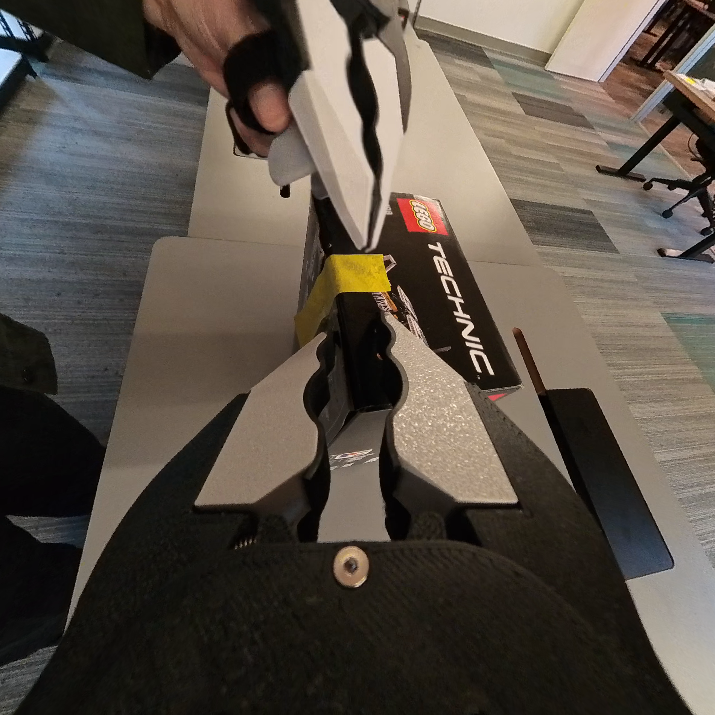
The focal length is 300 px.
Which sits in front relative to the camera, pixel (228, 87) or the brown stick near (528, 358)?
Answer:
Pixel (228, 87).
Report the depth value at the grey table near (214, 327). (Unit: millimeters)
Answer:
About 411 millimeters.
If you stretched a string from the black mat near (605, 483) straight to the black toy box near (456, 307), how long would it be (millimeters)?
Answer:
About 461 millimeters.
Estimate depth: the black mat near (605, 483). (Unit: millimeters)
Answer:
About 445 millimeters.
Range to the black toy box near (456, 307) (millimeters)?
Answer:
About 169 millimeters.
Which is the more distant of pixel (19, 117) and pixel (568, 330)?
Answer:
Pixel (19, 117).
